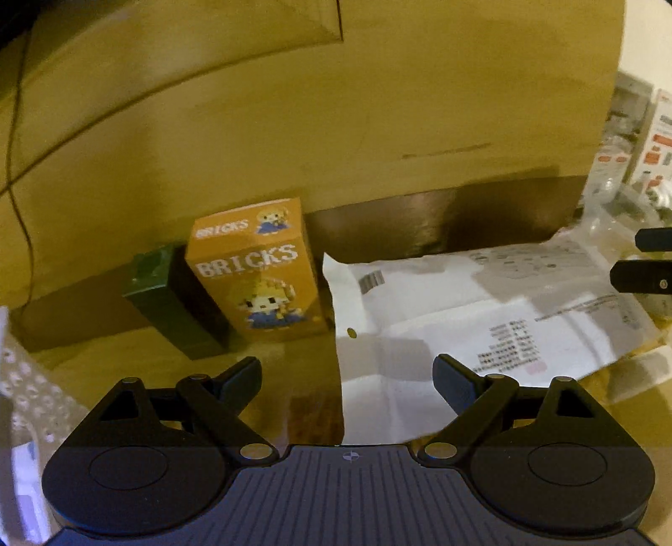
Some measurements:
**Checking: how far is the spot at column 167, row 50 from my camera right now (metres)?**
0.115 m.

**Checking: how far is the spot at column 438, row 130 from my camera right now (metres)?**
0.191 m.

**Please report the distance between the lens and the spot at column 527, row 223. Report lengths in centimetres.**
28.0 cm.

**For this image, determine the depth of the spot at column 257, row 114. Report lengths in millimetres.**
161 mm.

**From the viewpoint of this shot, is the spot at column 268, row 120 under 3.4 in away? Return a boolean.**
False

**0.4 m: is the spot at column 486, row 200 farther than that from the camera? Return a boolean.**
False

